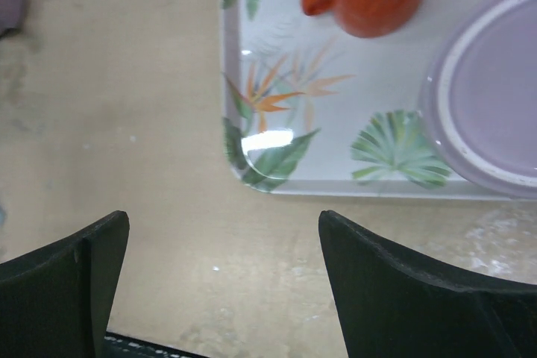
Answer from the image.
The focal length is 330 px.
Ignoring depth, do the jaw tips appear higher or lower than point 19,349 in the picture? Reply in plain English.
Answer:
The jaw tips are higher in the picture.
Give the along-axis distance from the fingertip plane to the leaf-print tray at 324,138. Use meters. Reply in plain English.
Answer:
Along the gripper's pointing direction, the leaf-print tray at 324,138 lies ahead of the fingertips by 0.114 m.
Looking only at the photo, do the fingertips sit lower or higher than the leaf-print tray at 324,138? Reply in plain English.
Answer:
In the photo, the fingertips appear lower than the leaf-print tray at 324,138.
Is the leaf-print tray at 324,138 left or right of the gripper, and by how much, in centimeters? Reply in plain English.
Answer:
Centering the tool tip on the leaf-print tray at 324,138 calls for a sideways translation of 8.2 cm right.
